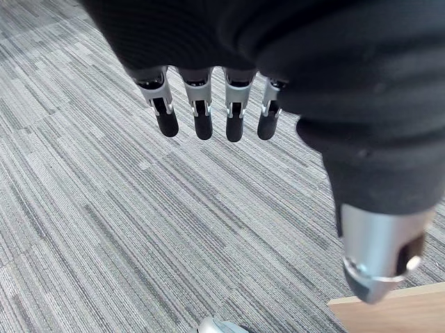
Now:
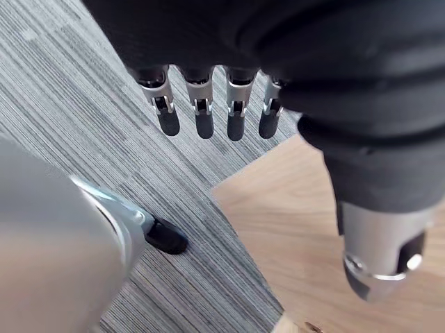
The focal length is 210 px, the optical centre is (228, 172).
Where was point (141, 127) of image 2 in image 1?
[237, 231]
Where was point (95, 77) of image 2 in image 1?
[195, 190]
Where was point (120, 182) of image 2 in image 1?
[226, 296]
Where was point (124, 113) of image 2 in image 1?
[221, 219]
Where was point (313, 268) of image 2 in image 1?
out of view
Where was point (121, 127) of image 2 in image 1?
[220, 235]
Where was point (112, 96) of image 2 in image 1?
[210, 205]
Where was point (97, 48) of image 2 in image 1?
[194, 164]
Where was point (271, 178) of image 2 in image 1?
out of view
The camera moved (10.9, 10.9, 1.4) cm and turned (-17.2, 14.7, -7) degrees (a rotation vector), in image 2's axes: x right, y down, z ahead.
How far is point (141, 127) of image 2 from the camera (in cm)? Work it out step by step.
In image 1: (237, 231)
Lens distortion: small
With the camera's turn undone = (237, 231) rotated by (17.2, -14.7, 7) degrees = (179, 164)
Shift in x = 179 - 141 = 38 px
Pixels from centre = 179 - 228 = -49 px
Depth = (focal length · move right - pixels from centre · move ahead) / shift = (210 · 10.9 - (-49) · 1.4) / 38 = (2289 - (-68.6)) / 38 = 2357.6 / 38 = 62.0 cm
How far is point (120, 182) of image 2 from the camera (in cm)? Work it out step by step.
In image 1: (226, 296)
Lens distortion: small
With the camera's turn undone = (226, 296) rotated by (17.2, -14.7, 7) degrees = (163, 221)
Shift in x = 163 - 120 = 43 px
Pixels from centre = 163 - 228 = -65 px
Depth = (focal length · move right - pixels from centre · move ahead) / shift = (210 · 10.9 - (-65) · 1.4) / 43 = (2289 - (-91)) / 43 = 2380 / 43 = 55.3 cm
